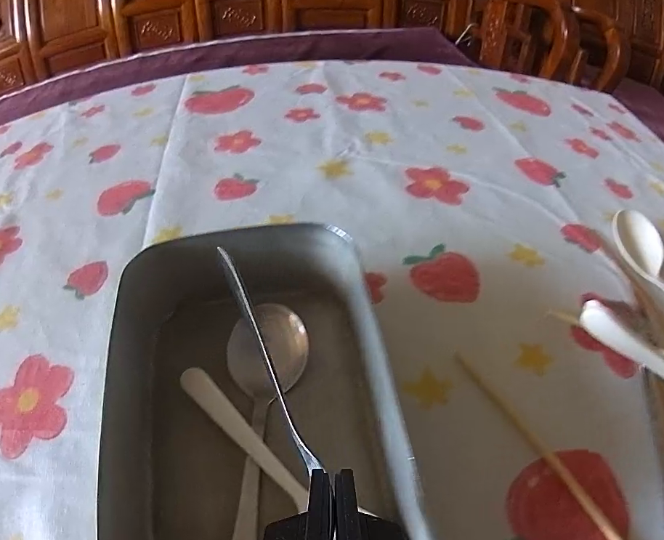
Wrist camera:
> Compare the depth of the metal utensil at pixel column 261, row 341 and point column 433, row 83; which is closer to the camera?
the metal utensil at pixel column 261, row 341
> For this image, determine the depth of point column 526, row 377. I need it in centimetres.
23.8 cm
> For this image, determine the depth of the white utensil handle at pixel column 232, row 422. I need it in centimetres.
20.5 cm
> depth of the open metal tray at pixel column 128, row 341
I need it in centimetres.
20.3 cm
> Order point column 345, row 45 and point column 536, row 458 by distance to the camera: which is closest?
point column 536, row 458
